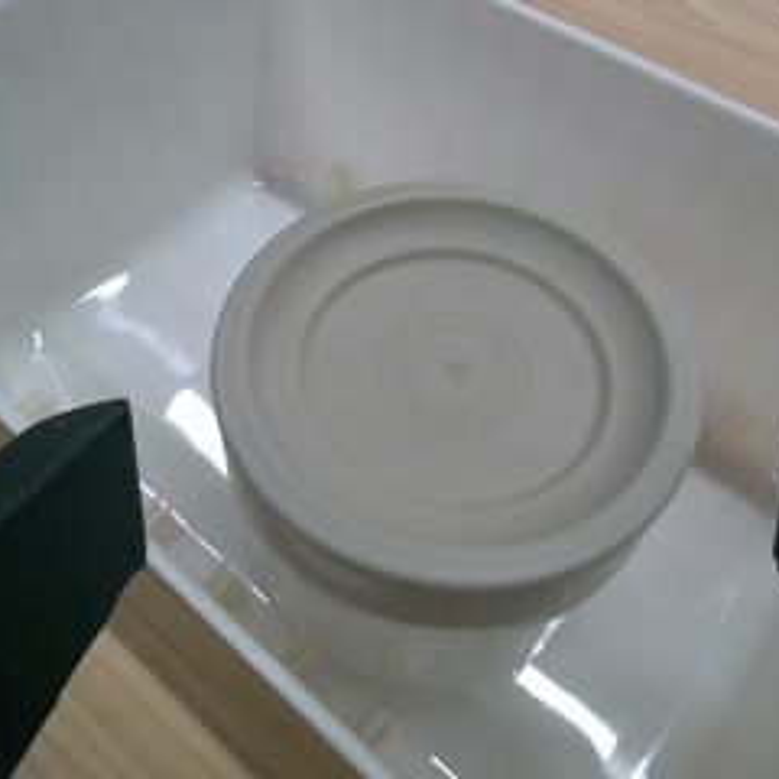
If the robot picked up the white tray at (105, 137), which way would it have to carry it in the image to reach the round white lid at (459, 394), down or up?
down
Keeping the round white lid at (459, 394) where it is, which way must the white tray at (105, 137) be moved to reach it, right or left?
right
To be at the round white lid at (459, 394), must the white tray at (105, 137) go farther from the camera or closer to it?
closer
Do you think the round white lid at (459, 394) is narrow enough for the gripper fingers if they open to 4.9 centimetres?
No
